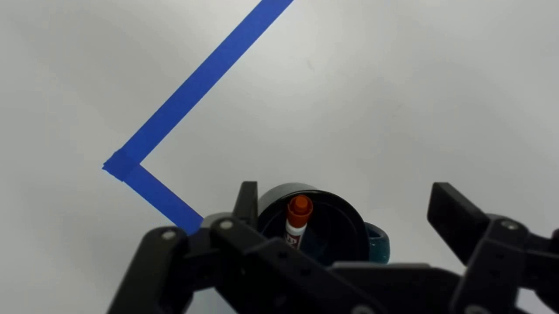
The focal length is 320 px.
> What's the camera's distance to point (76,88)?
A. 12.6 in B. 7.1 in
A. 12.6 in
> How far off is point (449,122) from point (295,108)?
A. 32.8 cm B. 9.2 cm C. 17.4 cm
C. 17.4 cm
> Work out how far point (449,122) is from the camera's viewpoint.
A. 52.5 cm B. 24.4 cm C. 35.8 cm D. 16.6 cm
C. 35.8 cm
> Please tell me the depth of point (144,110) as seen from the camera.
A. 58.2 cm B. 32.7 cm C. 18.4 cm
B. 32.7 cm
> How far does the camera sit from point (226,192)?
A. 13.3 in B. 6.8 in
A. 13.3 in
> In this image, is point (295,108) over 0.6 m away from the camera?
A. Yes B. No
B. No
